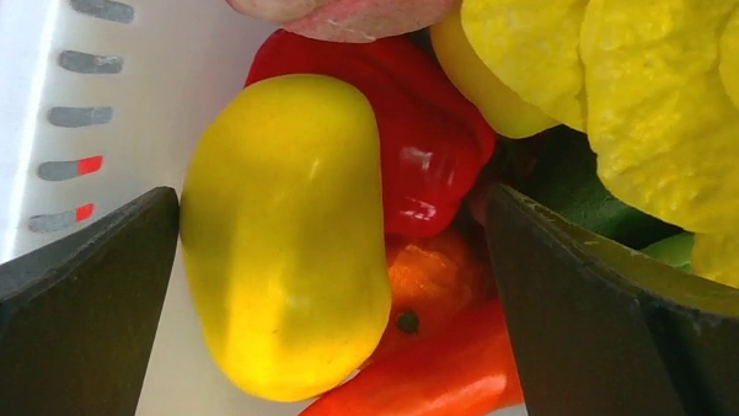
With the gripper held fixed, is a leftward move what the red pepper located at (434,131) needs to line up with it?
yes

If you use the red pepper as a reference, is the yellow fruit located at (283,243) on the left or the right in the photo?
left

Toward the red pepper, does the yellow fruit located at (283,243) need to move up or down in the image?
up

